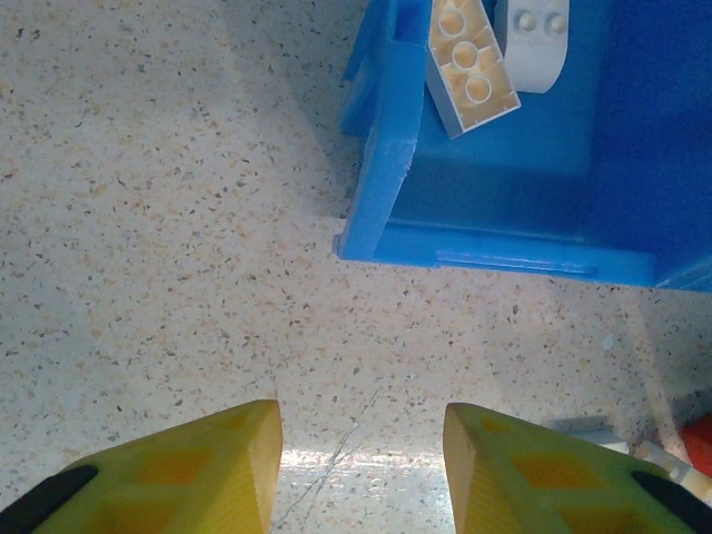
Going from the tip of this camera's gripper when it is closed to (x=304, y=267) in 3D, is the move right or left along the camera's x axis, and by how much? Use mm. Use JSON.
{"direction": "left", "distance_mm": 28}

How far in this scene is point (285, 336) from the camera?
22.3cm

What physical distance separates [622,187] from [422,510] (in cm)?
20.5

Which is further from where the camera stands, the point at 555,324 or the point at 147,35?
the point at 555,324

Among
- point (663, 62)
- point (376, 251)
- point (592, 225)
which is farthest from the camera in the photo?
point (592, 225)

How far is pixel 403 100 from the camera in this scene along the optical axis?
0.366 ft

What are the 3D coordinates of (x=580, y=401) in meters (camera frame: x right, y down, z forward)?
(0.132, 0.079, 0.253)

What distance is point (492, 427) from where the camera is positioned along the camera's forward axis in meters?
0.076

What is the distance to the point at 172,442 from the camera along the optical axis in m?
0.071

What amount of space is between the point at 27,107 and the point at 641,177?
289mm

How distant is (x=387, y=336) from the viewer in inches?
9.13

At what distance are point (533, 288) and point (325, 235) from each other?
4.75 inches

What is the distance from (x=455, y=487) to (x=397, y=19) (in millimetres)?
112

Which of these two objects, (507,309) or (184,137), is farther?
(507,309)

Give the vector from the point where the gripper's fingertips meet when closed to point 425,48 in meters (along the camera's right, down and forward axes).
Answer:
(0.017, -0.090, 0.018)

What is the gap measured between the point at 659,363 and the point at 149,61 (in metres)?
0.326

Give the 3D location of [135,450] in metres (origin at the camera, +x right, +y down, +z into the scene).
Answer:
(-0.035, 0.029, 0.068)

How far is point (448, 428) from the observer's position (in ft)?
0.288

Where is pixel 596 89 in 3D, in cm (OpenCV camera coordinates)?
(13.1, -9.7, 23.4)

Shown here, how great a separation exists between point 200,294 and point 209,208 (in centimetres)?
4.3

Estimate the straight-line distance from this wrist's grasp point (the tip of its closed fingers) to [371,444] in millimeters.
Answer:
156

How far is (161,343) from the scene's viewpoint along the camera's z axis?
21.4 centimetres

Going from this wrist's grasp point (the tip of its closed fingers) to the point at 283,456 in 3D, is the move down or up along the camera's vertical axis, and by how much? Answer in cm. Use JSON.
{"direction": "down", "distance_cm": 6.7}

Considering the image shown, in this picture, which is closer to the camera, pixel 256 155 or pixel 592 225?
pixel 256 155

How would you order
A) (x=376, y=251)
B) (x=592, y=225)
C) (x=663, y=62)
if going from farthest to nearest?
(x=592, y=225) → (x=663, y=62) → (x=376, y=251)

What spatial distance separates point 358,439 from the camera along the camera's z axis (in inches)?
9.23

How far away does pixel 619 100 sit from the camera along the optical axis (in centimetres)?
22.3
